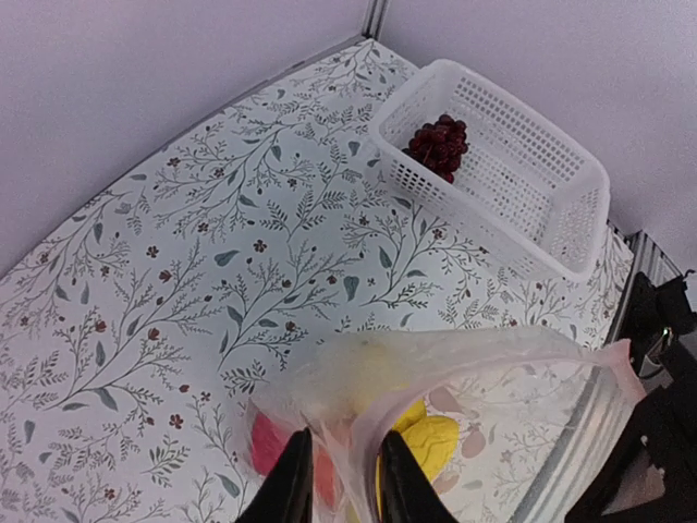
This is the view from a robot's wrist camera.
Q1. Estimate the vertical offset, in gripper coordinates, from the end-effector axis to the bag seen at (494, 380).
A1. 22.5 centimeters down

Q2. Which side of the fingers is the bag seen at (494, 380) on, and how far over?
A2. 18.1 centimeters to the right

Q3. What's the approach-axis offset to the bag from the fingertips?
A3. Around 24.4 centimeters

